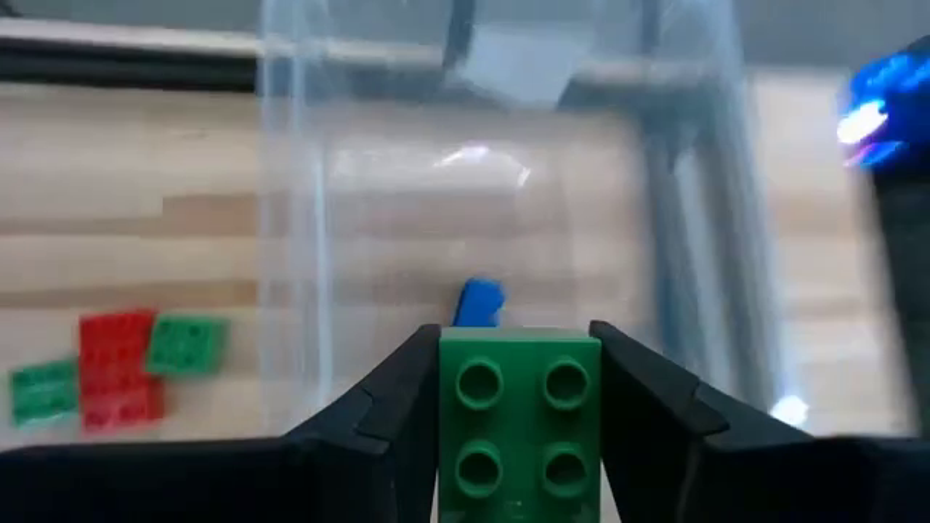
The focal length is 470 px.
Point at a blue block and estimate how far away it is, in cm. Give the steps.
Location: (483, 297)
Edges: (459, 299), (498, 310)
Size in the image = sqrt((498 - 459)^2 + (310 - 299)^2) = 41 px
True size: about 2.5 cm
Distance = focal length * true size / size in the image = 470 * 2.5 / 41 = 28.7 cm
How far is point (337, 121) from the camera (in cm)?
31.4
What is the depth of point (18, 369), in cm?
24.9
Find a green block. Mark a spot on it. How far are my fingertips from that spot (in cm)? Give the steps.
Where the fingertips would meet: pixel (520, 341), depth: about 10.9 cm
Green block: pixel (189, 336), depth: about 26.5 cm
Ahead = object depth - fingertip depth = 26.5 - 10.9 = 15.6 cm
Right of the fingertips: about -17.2 cm
Down from the fingertips: about 2.4 cm
Total distance = sqrt(ahead^2 + right^2 + down^2) = sqrt(15.6^2 + (-17.2)^2 + 2.4^2) = 23.3 cm
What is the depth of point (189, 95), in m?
0.303
